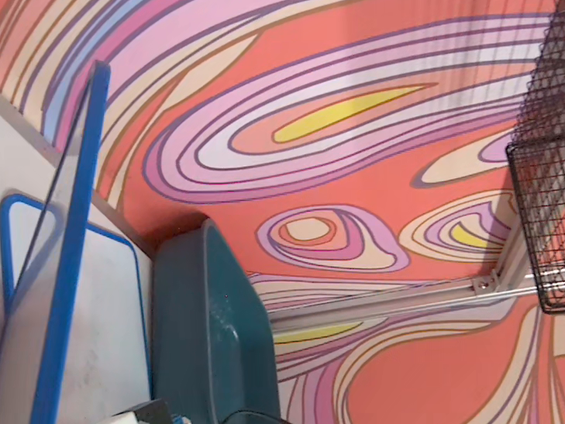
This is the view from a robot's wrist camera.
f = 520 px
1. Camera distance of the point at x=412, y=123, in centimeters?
The camera is 54.3 centimeters from the point at x=412, y=123.
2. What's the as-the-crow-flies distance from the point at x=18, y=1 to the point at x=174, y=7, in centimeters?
I'd say 10.7 centimeters.
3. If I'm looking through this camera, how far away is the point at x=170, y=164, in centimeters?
I'd say 52.4 centimeters.
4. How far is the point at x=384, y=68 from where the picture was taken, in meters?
Depth: 0.475 meters.
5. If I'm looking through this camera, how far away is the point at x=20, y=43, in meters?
Roughly 0.373 meters.
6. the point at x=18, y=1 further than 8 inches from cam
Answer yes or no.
Yes
